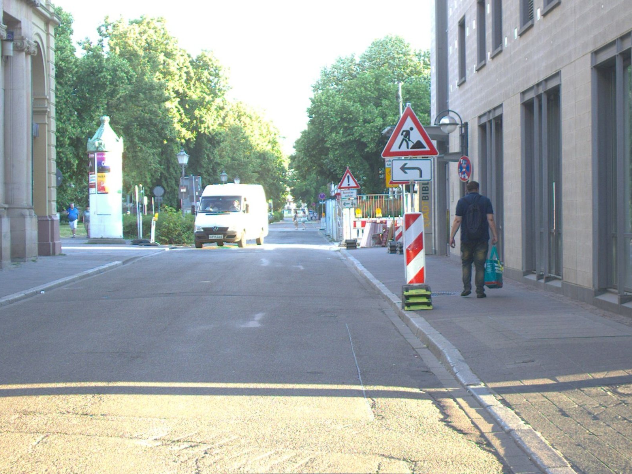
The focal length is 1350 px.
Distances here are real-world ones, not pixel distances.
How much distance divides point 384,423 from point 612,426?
164cm

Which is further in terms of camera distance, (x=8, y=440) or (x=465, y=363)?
(x=465, y=363)

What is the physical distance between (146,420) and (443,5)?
106 feet

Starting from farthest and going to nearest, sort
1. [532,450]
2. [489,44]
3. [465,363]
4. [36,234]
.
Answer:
1. [36,234]
2. [489,44]
3. [465,363]
4. [532,450]

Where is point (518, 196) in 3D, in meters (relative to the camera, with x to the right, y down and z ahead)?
(3.94, -0.79, 26.28)

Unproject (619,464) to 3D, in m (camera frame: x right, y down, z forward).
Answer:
(1.80, 1.34, 8.01)

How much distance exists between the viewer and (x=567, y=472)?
312 inches

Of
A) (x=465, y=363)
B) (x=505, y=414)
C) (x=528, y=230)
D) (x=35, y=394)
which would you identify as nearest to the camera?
(x=505, y=414)

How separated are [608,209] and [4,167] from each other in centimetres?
1854

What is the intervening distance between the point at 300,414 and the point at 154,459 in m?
2.21

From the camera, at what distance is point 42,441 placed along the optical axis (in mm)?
8998

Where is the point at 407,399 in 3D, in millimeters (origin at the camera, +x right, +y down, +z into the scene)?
(761, 1340, 11200)

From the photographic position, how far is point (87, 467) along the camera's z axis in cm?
808

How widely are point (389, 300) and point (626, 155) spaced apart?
639 centimetres

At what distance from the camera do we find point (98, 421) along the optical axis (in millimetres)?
9832

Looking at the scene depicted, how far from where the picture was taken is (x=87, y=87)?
78397 millimetres

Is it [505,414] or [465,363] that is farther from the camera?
[465,363]

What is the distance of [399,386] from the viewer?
12121 mm

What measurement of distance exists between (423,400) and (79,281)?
726 inches

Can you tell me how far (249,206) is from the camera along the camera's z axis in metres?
52.1

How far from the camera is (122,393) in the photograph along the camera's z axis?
37.1ft

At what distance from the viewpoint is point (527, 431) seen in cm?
949

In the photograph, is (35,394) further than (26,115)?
No
